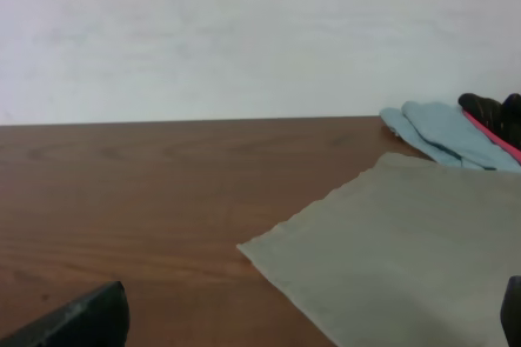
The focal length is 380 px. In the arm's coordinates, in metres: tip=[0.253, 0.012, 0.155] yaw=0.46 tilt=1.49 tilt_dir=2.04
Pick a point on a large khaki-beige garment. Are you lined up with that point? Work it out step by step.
Large khaki-beige garment: pixel (503, 255)
Spot straight below the gripper: below the picture
Error right in the picture ≈ 0.154 m
Error up in the picture ≈ 0.186 m
Picture right, in the arm's axes = (cos(yaw), sin(yaw)) = (cos(0.46), sin(0.46)) = (0.896, 0.444)
Picture up, in the arm's axes = (-sin(yaw), cos(yaw)) = (-0.444, 0.896)
Move = error right × picture right + error up × picture up = 0.154 × (0.896, 0.444) + 0.186 × (-0.444, 0.896) = (0.055, 0.235) m
Goal = tip + move = (0.253, 0.012) + (0.055, 0.235) = (0.308, 0.247) m
Length of the move = √(0.055² + 0.235²) = 0.241 m
Lined up (within 0.02 m)? 0.241 ≥ 0.02, so no
